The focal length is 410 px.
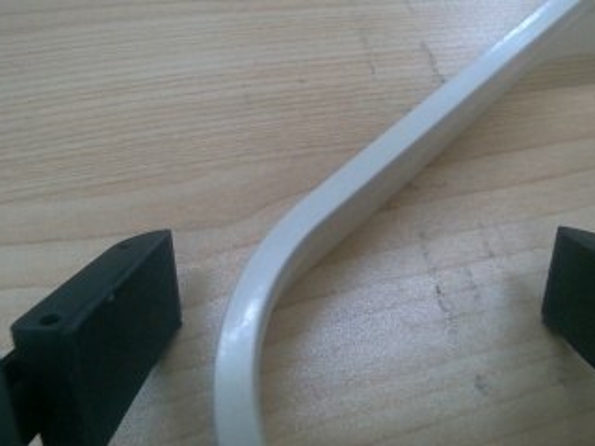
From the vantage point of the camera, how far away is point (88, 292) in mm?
63

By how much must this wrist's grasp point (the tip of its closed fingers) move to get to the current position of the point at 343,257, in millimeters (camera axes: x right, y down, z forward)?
(-4, 2, -8)

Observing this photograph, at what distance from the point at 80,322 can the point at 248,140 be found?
79 millimetres

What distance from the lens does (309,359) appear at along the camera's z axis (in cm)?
9.4

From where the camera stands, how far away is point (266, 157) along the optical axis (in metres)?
0.121

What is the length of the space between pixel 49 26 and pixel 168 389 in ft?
0.454

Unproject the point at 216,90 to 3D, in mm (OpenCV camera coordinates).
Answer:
(-26, -44, 134)

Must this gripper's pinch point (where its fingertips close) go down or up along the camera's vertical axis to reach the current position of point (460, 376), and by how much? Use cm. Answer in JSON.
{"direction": "down", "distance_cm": 2.8}

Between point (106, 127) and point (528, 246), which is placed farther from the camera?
point (106, 127)

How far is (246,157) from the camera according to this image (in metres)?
0.121

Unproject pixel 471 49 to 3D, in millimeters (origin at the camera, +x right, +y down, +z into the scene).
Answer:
(61, -61, 138)

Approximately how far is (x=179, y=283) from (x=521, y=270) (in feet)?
0.289

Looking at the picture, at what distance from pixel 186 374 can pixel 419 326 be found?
0.056 meters

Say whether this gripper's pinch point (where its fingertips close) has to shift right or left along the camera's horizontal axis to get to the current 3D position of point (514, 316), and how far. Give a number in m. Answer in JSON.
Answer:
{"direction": "right", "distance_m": 0.038}

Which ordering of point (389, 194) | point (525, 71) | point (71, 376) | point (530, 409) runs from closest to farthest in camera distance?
point (71, 376)
point (530, 409)
point (389, 194)
point (525, 71)

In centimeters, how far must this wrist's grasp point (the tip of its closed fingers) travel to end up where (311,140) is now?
3.6

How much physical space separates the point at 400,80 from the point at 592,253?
8.3 centimetres

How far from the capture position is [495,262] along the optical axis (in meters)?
0.102

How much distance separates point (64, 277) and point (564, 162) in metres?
0.143

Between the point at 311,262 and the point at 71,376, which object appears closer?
the point at 71,376

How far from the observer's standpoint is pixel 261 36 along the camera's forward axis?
0.475 feet

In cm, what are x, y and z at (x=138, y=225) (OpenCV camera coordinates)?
(-4.3, 0.1, 11.3)

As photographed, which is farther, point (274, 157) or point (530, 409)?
point (274, 157)

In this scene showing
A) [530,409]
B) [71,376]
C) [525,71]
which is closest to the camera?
[71,376]

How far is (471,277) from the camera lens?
10.1 cm

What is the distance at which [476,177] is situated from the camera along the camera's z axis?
114mm

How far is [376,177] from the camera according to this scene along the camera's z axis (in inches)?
3.34
